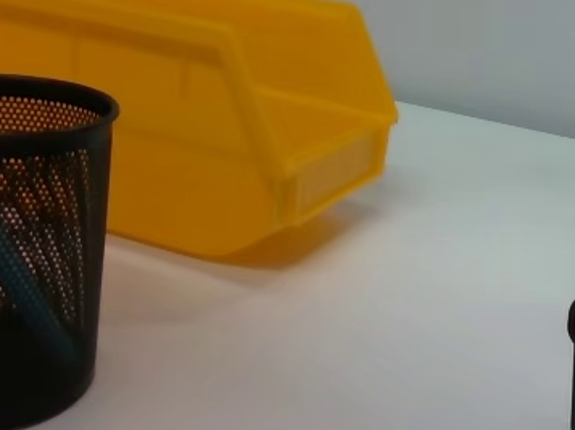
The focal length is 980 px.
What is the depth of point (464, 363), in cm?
41.8
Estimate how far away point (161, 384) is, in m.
0.373
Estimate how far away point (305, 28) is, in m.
0.571
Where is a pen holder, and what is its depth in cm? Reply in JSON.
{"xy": [16, 166], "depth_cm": 30.7}
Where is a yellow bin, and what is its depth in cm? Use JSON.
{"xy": [252, 90], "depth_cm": 44.8}
